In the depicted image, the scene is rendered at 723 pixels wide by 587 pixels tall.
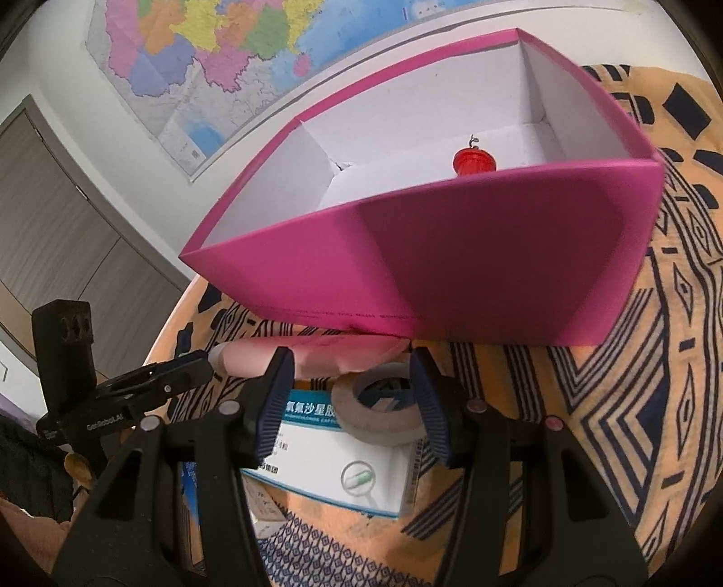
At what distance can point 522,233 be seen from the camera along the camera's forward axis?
67 millimetres

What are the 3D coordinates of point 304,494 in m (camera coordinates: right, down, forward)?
(-0.025, 0.111, 0.115)

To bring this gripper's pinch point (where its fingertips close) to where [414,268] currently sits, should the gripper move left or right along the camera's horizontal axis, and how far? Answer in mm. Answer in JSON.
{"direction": "right", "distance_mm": 22}

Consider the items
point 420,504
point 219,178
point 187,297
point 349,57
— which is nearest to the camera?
point 420,504

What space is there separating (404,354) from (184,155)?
0.68 metres

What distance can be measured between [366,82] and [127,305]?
4.466 ft

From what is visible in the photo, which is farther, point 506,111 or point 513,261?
point 506,111

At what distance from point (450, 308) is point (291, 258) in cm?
7.5

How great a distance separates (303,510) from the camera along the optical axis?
0.406 ft

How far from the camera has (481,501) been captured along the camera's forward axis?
41 mm

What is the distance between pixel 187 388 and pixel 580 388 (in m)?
0.24

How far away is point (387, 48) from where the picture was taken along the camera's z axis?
0.23m

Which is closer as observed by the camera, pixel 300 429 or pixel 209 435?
pixel 209 435

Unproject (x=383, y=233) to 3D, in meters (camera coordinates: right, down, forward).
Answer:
(0.011, -0.017, 0.090)

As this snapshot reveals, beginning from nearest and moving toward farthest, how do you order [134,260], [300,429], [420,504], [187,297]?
[420,504] < [300,429] < [187,297] < [134,260]

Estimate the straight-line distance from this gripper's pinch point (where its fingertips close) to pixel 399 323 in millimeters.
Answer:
37

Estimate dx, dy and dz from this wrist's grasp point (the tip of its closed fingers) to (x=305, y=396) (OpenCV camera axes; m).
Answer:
(-0.029, 0.031, 0.029)

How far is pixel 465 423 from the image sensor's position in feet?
0.23

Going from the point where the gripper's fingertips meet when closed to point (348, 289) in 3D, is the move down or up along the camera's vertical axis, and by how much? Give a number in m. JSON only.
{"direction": "up", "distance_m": 0.034}

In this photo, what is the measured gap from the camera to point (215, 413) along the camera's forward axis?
7.2 centimetres

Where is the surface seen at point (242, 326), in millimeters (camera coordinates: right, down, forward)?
(-117, 45, 282)

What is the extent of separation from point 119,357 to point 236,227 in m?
1.25

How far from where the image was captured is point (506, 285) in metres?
0.09

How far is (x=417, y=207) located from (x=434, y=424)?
0.07 m

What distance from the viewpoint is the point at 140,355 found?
1029mm

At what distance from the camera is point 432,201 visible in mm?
71

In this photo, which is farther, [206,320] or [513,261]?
[206,320]
